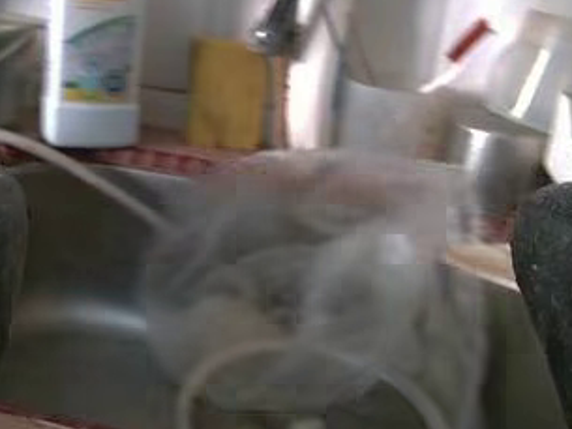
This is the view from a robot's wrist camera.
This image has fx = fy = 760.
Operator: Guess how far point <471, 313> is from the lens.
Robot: 49cm
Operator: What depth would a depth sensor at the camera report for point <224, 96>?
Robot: 62cm
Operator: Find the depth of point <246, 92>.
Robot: 62cm
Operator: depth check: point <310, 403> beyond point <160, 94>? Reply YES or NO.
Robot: NO
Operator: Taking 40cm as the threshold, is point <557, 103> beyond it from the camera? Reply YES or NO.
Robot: YES
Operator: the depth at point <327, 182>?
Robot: 58cm
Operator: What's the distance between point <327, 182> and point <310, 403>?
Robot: 17cm
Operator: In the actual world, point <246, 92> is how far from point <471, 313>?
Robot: 25cm
